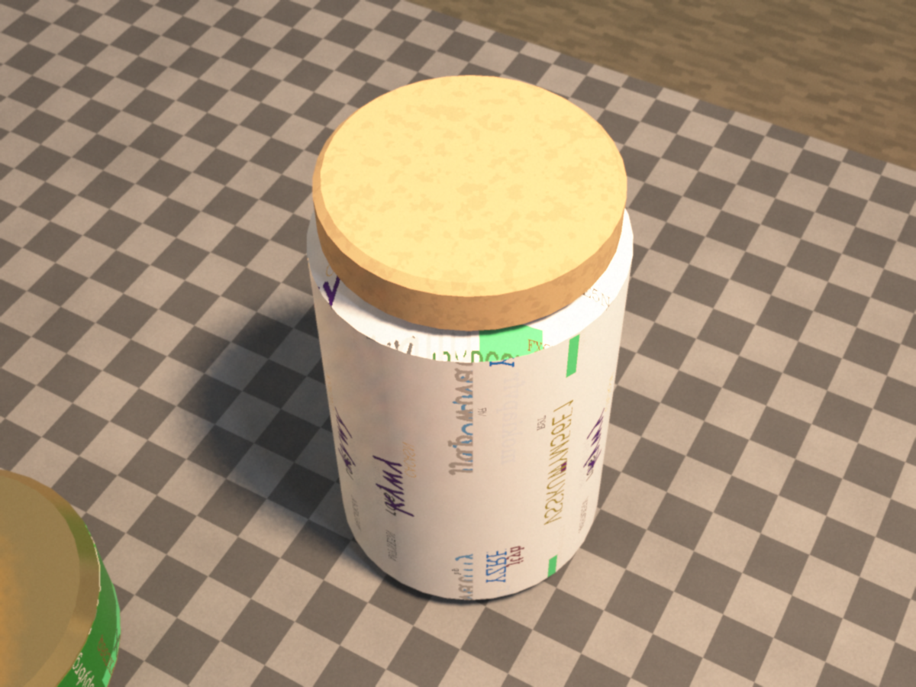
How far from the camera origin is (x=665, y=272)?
44.4cm

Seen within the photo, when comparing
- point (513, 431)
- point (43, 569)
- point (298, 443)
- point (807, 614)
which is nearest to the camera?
point (513, 431)

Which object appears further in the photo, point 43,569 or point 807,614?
point 807,614

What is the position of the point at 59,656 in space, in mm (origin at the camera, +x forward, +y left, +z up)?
(320, 99, -78)

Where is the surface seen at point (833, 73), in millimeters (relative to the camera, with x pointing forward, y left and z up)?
(1871, -545, 392)

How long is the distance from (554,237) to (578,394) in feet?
0.150

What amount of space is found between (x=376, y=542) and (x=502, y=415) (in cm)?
8.0

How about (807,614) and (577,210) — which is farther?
(807,614)

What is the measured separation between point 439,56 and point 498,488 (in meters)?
0.254

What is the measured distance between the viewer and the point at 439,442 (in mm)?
301

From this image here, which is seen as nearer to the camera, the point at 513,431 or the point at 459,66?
the point at 513,431

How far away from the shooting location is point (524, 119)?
29.5 cm

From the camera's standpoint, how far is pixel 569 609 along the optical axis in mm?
364

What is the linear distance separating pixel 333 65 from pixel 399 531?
0.789ft

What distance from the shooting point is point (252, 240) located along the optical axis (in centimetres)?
45.5

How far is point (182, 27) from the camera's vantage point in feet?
1.746

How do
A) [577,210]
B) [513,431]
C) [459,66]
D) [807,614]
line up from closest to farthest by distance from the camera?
[577,210] → [513,431] → [807,614] → [459,66]

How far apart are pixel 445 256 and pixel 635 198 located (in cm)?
21.2

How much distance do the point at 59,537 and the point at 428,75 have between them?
25.0cm

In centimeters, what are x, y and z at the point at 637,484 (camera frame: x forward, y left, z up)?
(39.0, -5.4, -4.3)

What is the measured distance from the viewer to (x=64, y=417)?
407mm

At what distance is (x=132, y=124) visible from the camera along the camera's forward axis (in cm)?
49.4

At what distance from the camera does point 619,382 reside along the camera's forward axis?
414 mm
